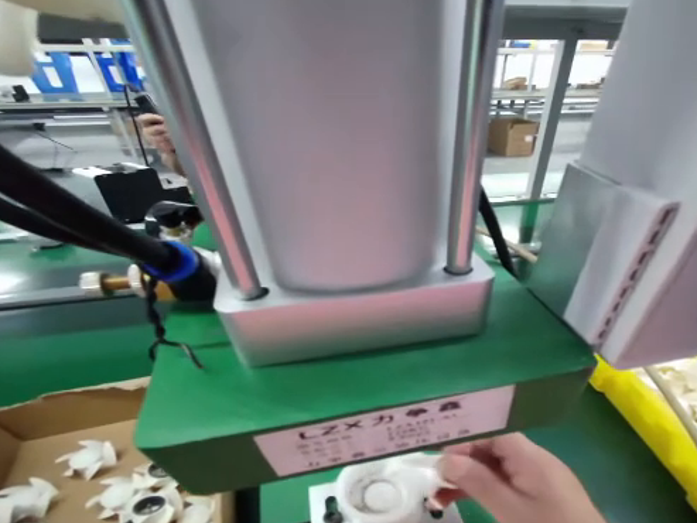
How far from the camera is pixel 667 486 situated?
0.34 meters

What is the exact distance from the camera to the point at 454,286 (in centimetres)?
12.2

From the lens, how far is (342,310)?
120 millimetres

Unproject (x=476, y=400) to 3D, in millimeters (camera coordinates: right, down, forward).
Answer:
(35, 51, 114)

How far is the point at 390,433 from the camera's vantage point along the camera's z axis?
11.8 centimetres

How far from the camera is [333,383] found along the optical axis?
118mm

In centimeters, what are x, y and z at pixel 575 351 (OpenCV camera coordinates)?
(6.6, 3.5, 11.9)

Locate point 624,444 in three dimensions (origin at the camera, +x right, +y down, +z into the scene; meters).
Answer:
(0.268, 0.237, 0.382)

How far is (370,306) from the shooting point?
4.74 inches

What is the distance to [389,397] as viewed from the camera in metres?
0.11

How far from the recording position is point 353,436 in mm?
115

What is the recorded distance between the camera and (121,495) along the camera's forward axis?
38.1 centimetres
